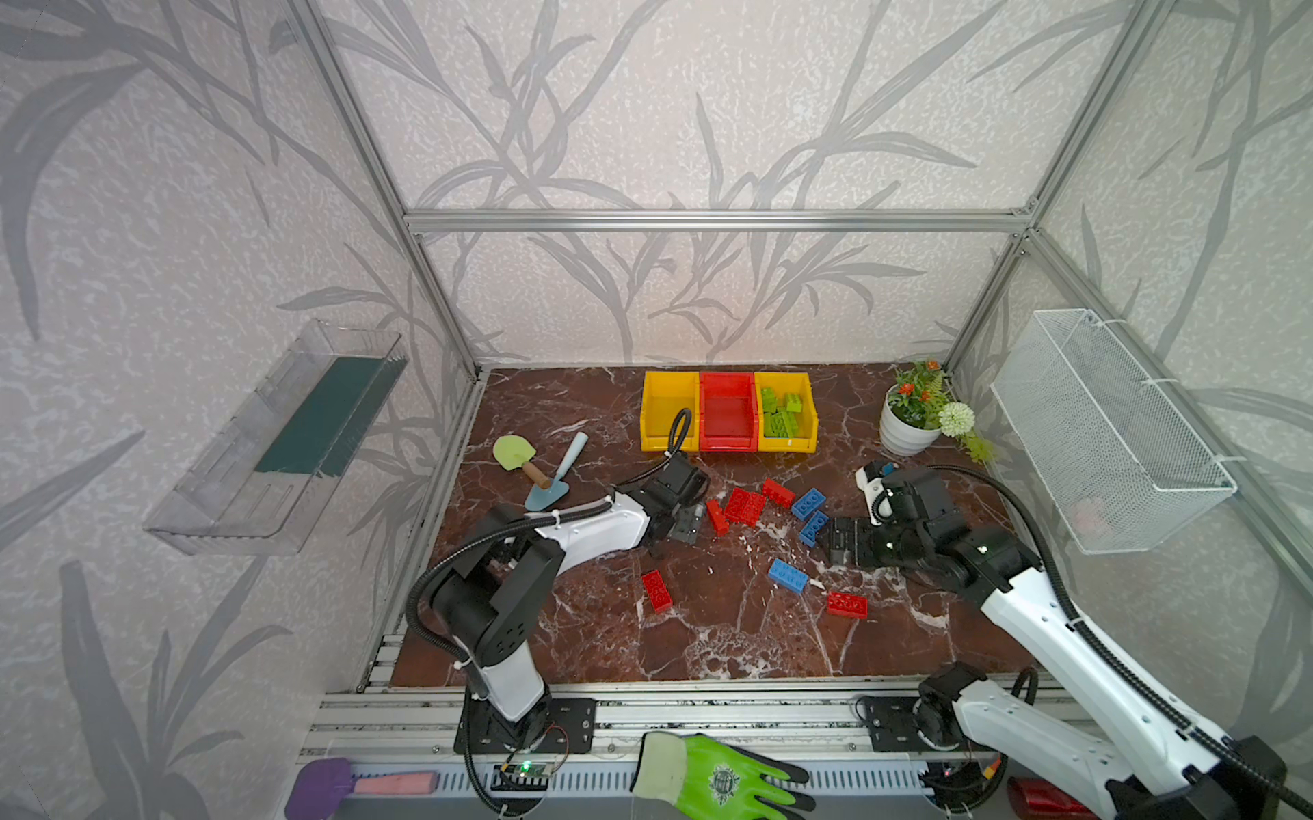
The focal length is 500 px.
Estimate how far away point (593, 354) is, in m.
1.25
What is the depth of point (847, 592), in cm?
88.5
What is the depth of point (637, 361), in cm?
126.7
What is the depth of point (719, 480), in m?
1.03
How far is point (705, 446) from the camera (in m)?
1.04
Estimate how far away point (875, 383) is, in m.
1.20
